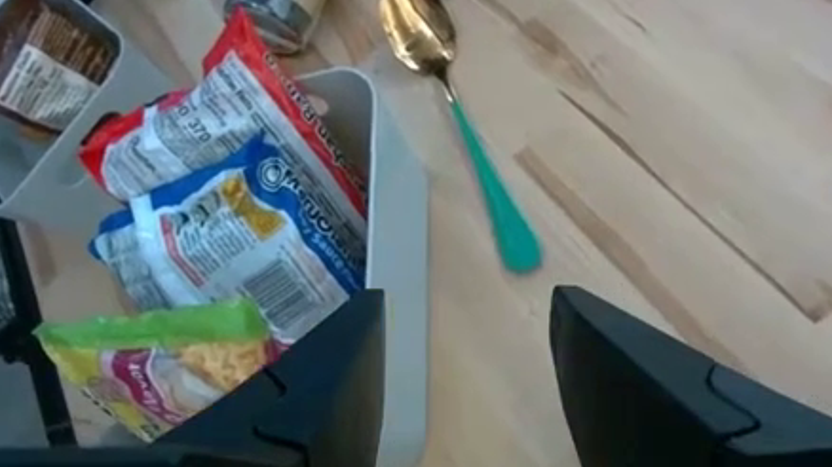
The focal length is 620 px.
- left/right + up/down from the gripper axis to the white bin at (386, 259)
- 27 millimetres to the left; 58 millimetres down.
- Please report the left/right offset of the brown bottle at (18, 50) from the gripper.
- 251 millimetres to the left.
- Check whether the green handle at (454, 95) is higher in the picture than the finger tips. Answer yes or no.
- Yes.
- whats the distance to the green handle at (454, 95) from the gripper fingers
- 273 millimetres.
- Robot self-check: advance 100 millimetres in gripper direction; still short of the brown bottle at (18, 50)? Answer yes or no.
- Yes.
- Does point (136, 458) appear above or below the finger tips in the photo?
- Below.
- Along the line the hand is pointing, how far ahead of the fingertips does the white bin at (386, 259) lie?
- 154 millimetres.
